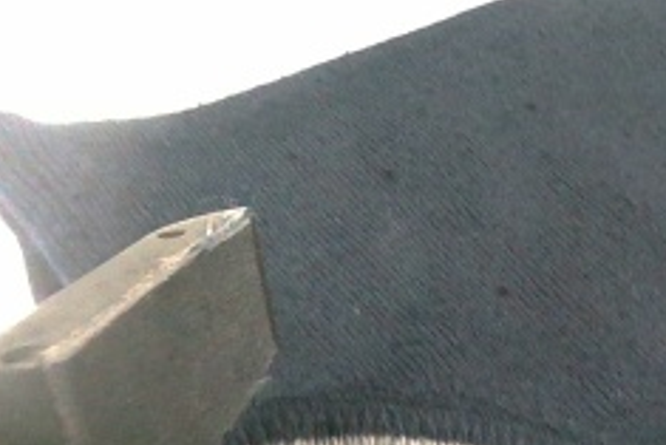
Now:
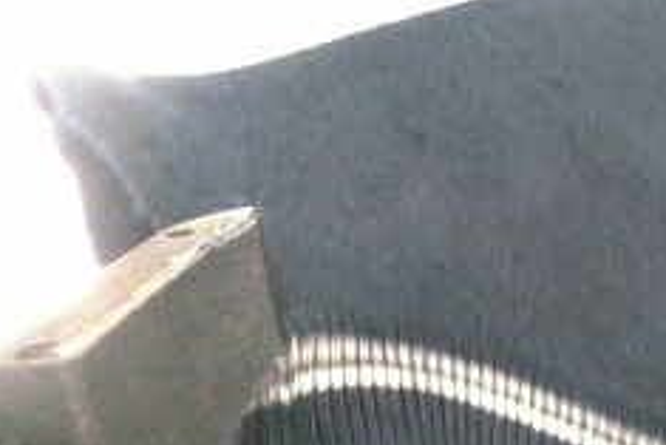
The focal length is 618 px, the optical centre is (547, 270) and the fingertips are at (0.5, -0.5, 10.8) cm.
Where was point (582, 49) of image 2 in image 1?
[555, 67]
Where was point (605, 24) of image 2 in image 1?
[577, 38]
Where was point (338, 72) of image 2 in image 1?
[301, 108]
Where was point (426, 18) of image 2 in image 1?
[390, 45]
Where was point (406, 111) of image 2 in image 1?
[374, 147]
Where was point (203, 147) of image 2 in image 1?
[153, 202]
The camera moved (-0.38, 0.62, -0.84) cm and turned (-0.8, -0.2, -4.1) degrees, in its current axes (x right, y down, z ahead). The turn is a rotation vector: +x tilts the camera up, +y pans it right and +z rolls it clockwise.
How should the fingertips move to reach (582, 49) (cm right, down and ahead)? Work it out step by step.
In image 1: (555, 67)
Lens distortion: small
Corrected for the turn = (555, 67) rotated by (0.8, 0.2, 4.1) degrees = (572, 59)
Shift in x = 572 - 582 = -10 px
Pixels from centre = 572 - 547 = 25 px
Depth = (focal length * move right - pixels from centre * move ahead) / shift = (618 * (-0.38) - 25 * (-0.84)) / (-10) = (-234.84 - (-21)) / (-10) = -213.84 / (-10) = 21.4 cm
Right of the camera = (x - centre x) * depth / focal length = (582 - 547) * 21.4 / 618 = 1.2 cm
Down from the camera = (y - centre y) * depth / focal length = (49 - 270) * 21.4 / 618 = -7.7 cm
Offset = (right, down, depth) - fingertips = (1.2, -7.7, 21.4) - (0.5, -0.5, 10.8) = (0.7, -7.2, 10.6) cm
Between the fingers? no
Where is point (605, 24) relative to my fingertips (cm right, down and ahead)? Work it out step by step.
In image 1: (577, 38)
Lens distortion: small
Corrected for the turn = (577, 38) rotated by (0.8, 0.2, 4.1) degrees = (596, 31)
Shift in x = 596 - 605 = -9 px, too small to triangulate
Depth ≈ 21.5 cm
Right of the camera = (x - centre x) * depth / focal length = (605 - 547) * 21.5 / 618 = 2.0 cm
Down from the camera = (y - centre y) * depth / focal length = (24 - 270) * 21.5 / 618 = -8.6 cm
Offset = (right, down, depth) - fingertips = (2.0, -8.6, 21.5) - (0.5, -0.5, 10.8) = (1.5, -8.1, 10.7) cm
Between the fingers? no
